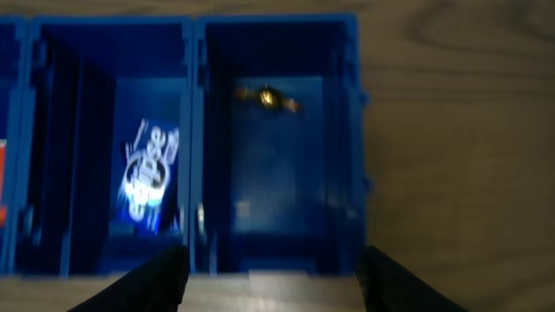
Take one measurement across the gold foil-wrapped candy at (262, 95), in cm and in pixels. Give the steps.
True span ≈ 5.3 cm
Edge pixels: (242, 88), (298, 109)
Span in pixels = √((298 − 242)² + (109 − 88)²) = 60 px
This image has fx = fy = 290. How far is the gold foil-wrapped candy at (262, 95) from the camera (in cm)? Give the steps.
Depth = focal length × true span ÷ span in pixels = 290 × 5.3 ÷ 60 = 25.6 cm
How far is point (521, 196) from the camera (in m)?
0.25
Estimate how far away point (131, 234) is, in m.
0.23
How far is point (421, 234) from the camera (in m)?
0.24
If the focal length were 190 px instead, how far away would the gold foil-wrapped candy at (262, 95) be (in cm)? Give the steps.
Depth = focal length × true span ÷ span in pixels = 190 × 5.3 ÷ 60 = 16.8 cm
